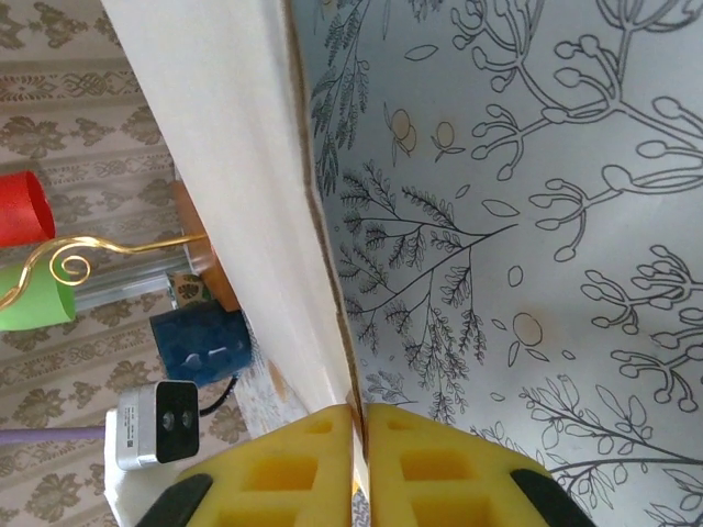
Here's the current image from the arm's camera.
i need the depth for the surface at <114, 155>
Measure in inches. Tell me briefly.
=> The surface at <114, 155> sits 23.3 in from the camera.
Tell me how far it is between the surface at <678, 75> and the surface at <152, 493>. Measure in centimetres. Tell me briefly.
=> The real-world distance between the surface at <678, 75> and the surface at <152, 493> is approximately 28.2 cm.
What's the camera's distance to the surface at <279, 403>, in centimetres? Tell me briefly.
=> In this image, the depth of the surface at <279, 403> is roughly 40.1 cm.
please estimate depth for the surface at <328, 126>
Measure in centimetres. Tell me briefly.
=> The distance from the camera to the surface at <328, 126> is 17.2 cm.
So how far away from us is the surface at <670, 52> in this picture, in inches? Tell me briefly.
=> The camera is separated from the surface at <670, 52> by 2.6 in.
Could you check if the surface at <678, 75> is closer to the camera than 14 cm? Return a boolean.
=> true
